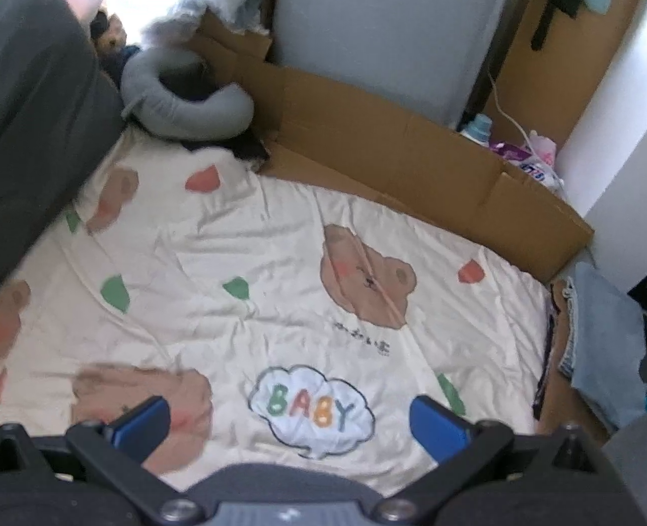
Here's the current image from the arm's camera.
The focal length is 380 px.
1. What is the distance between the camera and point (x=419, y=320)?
0.656m
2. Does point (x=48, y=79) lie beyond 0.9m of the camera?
Nope
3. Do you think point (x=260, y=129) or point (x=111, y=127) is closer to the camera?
Point (x=111, y=127)
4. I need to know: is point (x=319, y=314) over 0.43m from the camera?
Yep
